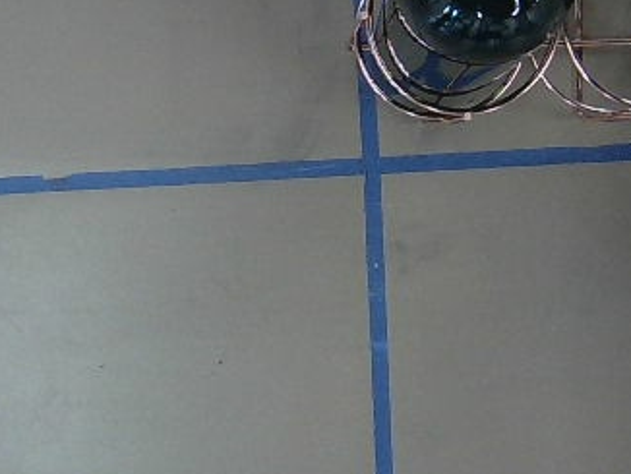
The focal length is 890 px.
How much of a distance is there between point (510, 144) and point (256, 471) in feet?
0.78

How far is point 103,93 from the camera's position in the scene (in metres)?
0.51

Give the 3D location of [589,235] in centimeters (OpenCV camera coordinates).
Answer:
(15.6, -0.2, 52.0)

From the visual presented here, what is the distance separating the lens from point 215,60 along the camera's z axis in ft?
1.66

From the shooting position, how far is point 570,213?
519 millimetres

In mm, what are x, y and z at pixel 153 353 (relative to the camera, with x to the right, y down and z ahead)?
(-94, 67, 522)

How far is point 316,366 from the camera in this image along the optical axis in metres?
0.53

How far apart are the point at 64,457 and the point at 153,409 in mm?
60

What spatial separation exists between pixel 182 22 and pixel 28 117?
0.10 metres

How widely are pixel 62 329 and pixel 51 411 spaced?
0.159 ft

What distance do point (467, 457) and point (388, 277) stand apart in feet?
0.37

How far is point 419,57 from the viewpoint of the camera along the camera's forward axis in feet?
1.25

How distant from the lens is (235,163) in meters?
0.51

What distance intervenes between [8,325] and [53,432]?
2.66 inches

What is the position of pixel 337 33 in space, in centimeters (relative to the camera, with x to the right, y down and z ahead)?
(1.3, -11.6, 50.5)

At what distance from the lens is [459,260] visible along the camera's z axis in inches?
20.47

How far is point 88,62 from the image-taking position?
0.50 metres

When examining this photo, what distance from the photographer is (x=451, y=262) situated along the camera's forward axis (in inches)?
20.47
